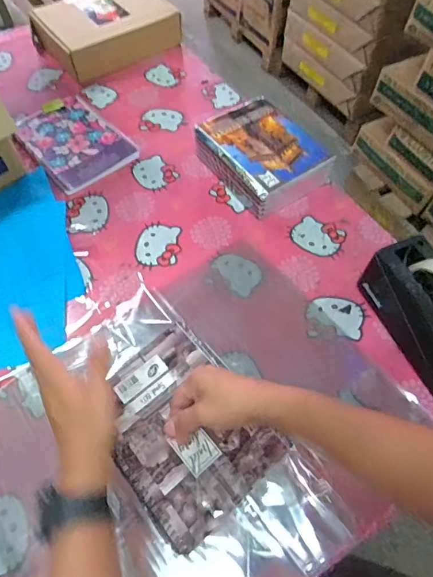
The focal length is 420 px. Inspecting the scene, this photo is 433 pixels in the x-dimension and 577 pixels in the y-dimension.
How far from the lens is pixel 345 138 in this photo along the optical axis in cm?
203.9

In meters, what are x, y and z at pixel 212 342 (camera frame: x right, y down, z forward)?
(-0.006, 0.075, 0.588)

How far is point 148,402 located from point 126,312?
0.524 feet

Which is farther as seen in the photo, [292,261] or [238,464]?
[292,261]

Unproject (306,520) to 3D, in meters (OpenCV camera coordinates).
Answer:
(0.100, 0.260, 0.483)

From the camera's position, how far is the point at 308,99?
6.898 feet

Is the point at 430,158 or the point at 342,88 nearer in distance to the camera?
the point at 430,158

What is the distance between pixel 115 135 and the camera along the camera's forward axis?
2.514ft

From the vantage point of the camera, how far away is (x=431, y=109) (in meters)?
1.368

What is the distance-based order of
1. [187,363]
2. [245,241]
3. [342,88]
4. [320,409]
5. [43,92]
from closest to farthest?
[320,409]
[187,363]
[245,241]
[43,92]
[342,88]

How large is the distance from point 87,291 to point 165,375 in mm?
205

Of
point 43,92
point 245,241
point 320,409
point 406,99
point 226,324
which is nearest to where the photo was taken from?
point 320,409

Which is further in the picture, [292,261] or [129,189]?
[129,189]

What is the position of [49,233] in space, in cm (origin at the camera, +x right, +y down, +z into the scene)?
(-27.0, -9.0, 66.6)

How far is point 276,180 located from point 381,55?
129.5 centimetres

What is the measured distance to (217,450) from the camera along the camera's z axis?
1.507ft

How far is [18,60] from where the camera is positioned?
90.4cm

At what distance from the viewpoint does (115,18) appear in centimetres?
87.8

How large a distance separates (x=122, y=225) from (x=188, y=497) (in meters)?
0.422

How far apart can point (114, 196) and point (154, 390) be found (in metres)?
0.370

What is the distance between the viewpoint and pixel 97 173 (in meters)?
0.733

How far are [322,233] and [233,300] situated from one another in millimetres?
192

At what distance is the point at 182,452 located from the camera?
457 mm
